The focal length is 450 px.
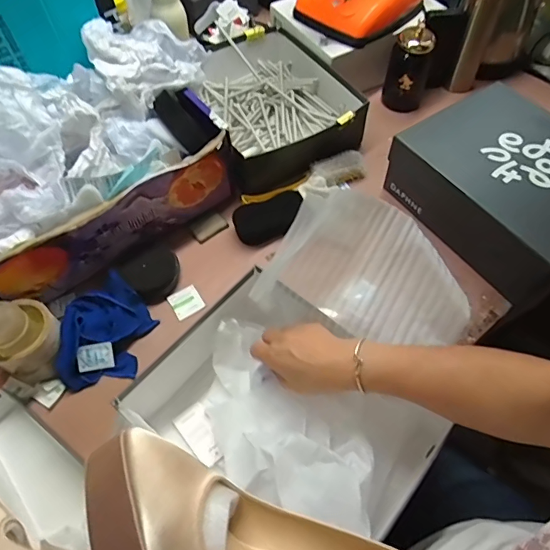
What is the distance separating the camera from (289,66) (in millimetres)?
912

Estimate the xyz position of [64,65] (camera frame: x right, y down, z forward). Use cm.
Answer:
(-33.2, -33.1, 69.9)

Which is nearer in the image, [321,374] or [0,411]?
[321,374]

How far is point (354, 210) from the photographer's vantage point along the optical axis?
0.519 metres

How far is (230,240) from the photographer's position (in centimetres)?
73.5

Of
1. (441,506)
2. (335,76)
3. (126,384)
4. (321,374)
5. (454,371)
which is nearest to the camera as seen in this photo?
(454,371)

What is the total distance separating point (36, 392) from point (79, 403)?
0.203ft

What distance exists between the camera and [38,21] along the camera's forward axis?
25.43 inches

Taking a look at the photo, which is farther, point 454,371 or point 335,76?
point 335,76

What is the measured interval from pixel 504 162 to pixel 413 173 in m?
0.129

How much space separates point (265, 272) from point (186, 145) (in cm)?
24.6

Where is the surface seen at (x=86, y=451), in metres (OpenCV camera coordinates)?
(-0.238, 0.223, 0.569)

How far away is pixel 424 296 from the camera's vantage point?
1.690ft

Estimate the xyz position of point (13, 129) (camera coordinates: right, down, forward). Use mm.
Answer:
(-336, -187, 571)

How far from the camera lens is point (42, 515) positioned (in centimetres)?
53.5

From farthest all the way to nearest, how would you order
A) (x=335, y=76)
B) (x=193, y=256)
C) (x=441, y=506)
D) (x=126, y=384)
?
1. (x=335, y=76)
2. (x=193, y=256)
3. (x=126, y=384)
4. (x=441, y=506)

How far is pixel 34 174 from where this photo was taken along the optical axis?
601 mm

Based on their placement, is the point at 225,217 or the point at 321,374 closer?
the point at 321,374

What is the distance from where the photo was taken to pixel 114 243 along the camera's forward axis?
0.669 m

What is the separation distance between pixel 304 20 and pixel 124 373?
71.7 cm

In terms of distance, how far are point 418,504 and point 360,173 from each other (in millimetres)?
514

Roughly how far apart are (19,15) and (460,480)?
2.841 ft

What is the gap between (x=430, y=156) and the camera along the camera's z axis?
0.648m
